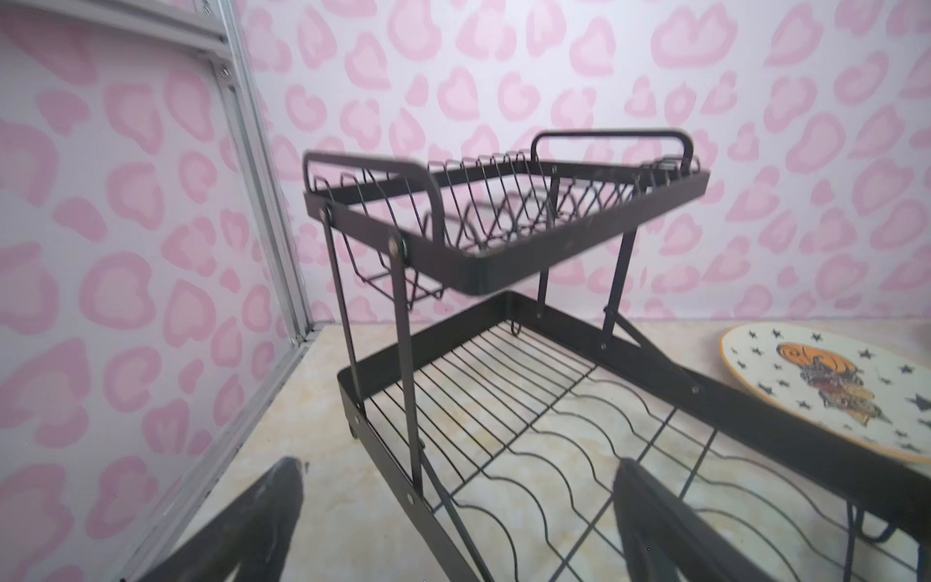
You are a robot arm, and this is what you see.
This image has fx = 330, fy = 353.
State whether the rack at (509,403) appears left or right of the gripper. Right.
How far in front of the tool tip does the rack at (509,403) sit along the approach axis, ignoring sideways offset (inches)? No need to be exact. 8 inches.
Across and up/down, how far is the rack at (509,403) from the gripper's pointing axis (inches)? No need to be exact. 3 inches right, then 7 inches down.
